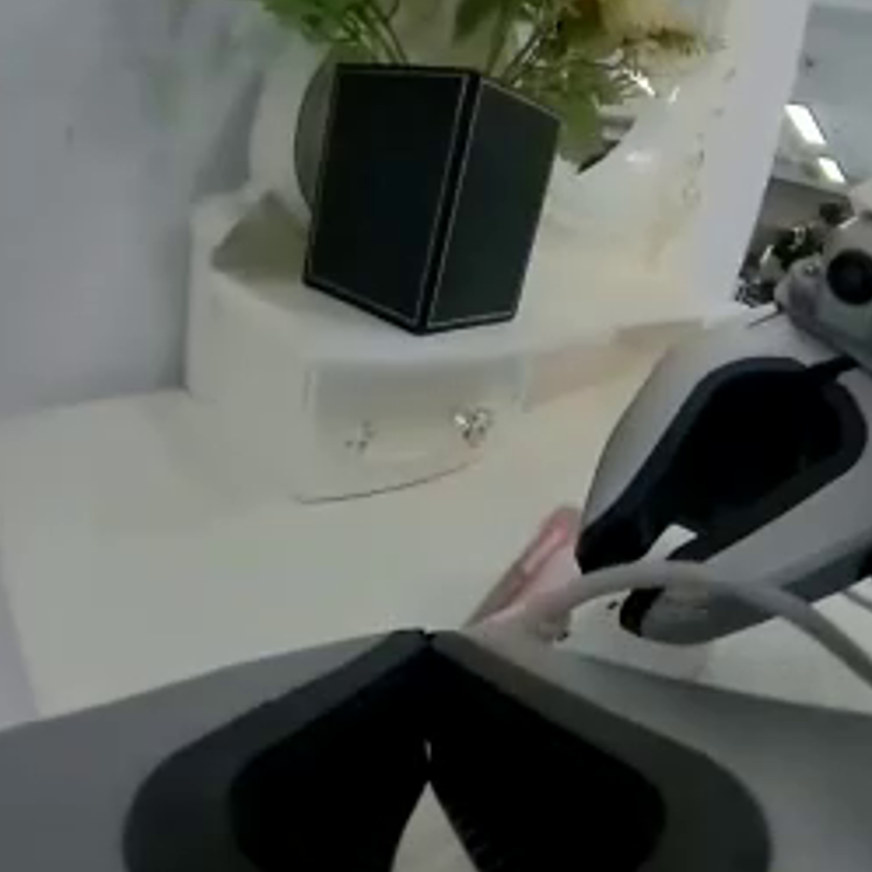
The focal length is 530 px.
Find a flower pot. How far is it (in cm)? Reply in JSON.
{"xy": [432, 159], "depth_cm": 22.1}
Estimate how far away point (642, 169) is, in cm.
59.2
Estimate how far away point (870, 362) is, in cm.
13.2
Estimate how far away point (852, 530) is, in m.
0.105
